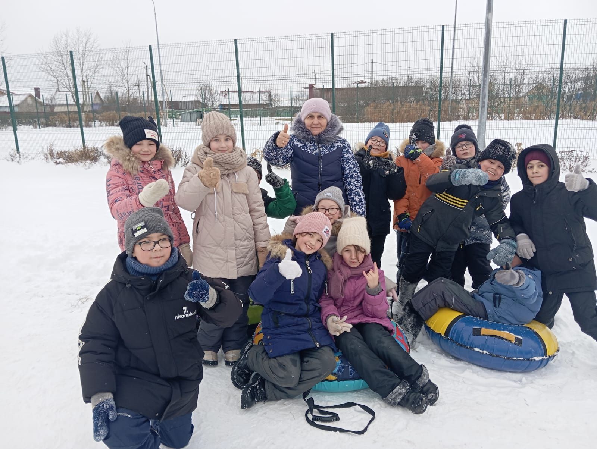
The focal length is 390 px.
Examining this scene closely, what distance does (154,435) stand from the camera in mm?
2172

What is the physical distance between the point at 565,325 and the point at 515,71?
6.87m

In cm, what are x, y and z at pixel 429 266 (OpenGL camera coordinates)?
(132, -42, -392)

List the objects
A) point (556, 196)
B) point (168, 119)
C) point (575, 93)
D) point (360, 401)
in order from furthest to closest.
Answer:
point (168, 119)
point (575, 93)
point (556, 196)
point (360, 401)

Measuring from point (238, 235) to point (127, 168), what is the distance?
100 centimetres

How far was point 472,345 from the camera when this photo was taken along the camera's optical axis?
305 cm

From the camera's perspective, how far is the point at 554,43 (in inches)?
314

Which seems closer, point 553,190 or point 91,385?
point 91,385

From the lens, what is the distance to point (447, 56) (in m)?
8.18

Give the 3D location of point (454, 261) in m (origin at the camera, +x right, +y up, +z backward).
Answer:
(1.65, -0.39, -4.12)

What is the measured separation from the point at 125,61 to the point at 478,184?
10.6m

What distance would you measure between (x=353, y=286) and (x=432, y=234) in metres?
1.13

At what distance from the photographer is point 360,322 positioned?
3.03 meters

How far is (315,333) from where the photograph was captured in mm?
2865

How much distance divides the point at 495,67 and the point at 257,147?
230 inches

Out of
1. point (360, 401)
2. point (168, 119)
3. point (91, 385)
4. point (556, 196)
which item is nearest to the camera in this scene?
point (91, 385)

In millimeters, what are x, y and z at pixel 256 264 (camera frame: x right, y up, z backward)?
(-360, -350, -3377)

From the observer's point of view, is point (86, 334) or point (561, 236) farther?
point (561, 236)

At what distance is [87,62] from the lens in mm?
11984

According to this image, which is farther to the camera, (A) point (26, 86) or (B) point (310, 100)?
(A) point (26, 86)

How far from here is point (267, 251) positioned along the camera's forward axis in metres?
3.17

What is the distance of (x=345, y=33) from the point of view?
8.41 m

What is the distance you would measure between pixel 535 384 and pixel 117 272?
2.99 m
